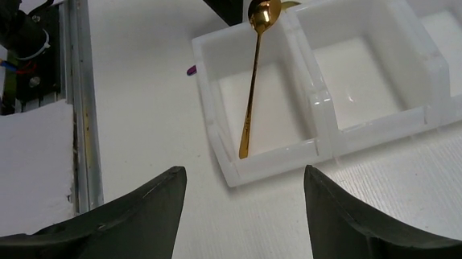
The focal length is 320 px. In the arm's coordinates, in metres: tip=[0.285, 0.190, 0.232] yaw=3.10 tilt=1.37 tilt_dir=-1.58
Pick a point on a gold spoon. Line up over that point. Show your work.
Gold spoon: at (266, 6)
Where the gripper would land: (282, 246)
Offset right in the picture ~ -0.005 m
Offset up in the picture ~ 0.261 m
Picture right, in the arm's axes = (cos(yaw), sin(yaw)) = (cos(3.10), sin(3.10)) = (-0.999, 0.042)
Picture up, in the arm's axes = (-sin(yaw), cos(yaw)) = (-0.042, -0.999)
Move = offset right * picture right + offset up * picture up = -0.005 * (-0.999, 0.042) + 0.261 * (-0.042, -0.999) = (-0.006, -0.261) m
New position = tip + move = (0.285, 0.190) + (-0.006, -0.261) = (0.279, -0.071) m
Distance to move = sqrt((-0.006)**2 + (-0.261)**2) = 0.261 m
Lined up already (within 0.02 m)? 0.261 >= 0.02, so no
